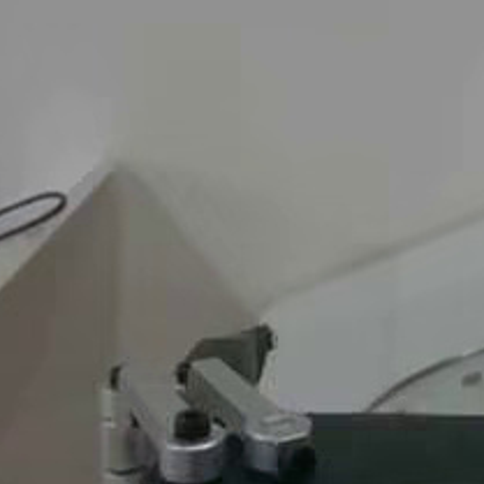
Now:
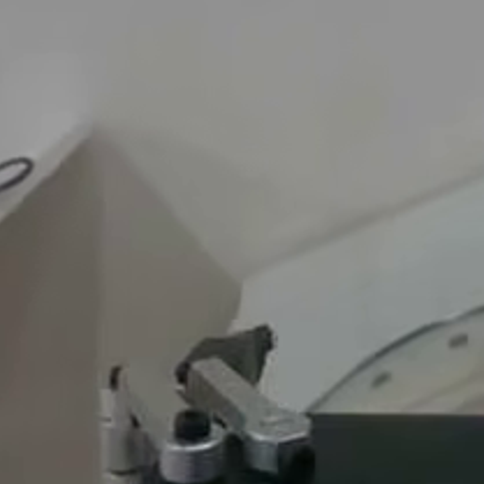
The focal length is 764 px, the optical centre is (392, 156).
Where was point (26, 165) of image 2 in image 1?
[59, 200]
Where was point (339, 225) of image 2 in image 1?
[355, 259]
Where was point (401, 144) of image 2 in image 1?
[417, 181]
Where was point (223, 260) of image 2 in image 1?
[241, 290]
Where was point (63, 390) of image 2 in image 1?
[81, 415]
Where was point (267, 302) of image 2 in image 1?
[285, 333]
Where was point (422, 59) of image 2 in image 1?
[439, 100]
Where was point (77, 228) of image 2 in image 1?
[100, 257]
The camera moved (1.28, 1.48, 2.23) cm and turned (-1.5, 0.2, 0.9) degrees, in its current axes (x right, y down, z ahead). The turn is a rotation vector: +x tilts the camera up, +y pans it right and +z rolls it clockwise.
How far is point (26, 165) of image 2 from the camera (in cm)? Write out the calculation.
Match in image 1: (59, 200)
Lens distortion: small
Without the rotation = (59, 200) rotated by (1.5, -0.2, -0.9) degrees = (57, 185)
Disparity in x = 57 - 26 = 31 px
Pixels from centre = 57 - 392 = -335 px
Depth = (focal length * move right - pixels from centre * move ahead) / disparity = (764 * 1.28 - (-335) * 2.23) / 31 = (977.92 - (-747.05)) / 31 = 1724.97 / 31 = 55.6 cm
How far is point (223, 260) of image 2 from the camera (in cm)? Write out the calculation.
Match in image 1: (241, 290)
Lens distortion: small
Without the rotation = (241, 290) rotated by (1.5, -0.2, -0.9) degrees = (241, 272)
Disparity in x = 241 - 223 = 18 px
Pixels from centre = 241 - 392 = -151 px
Depth = (focal length * move right - pixels from centre * move ahead) / disparity = (764 * 1.28 - (-151) * 2.23) / 18 = (977.92 - (-336.73)) / 18 = 1314.65 / 18 = 73.0 cm
